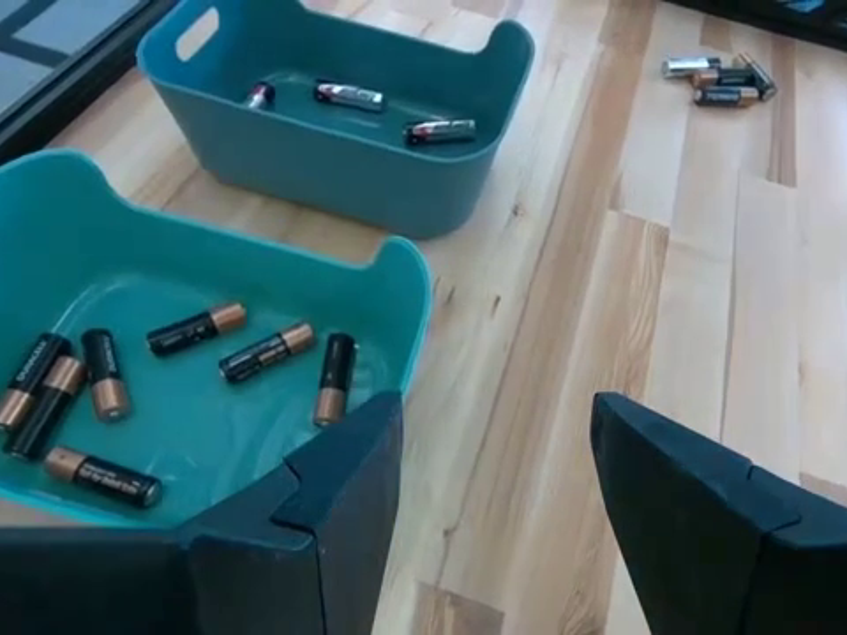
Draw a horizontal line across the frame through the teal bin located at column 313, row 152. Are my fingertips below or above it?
Below

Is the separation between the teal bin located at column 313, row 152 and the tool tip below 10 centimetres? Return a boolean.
False

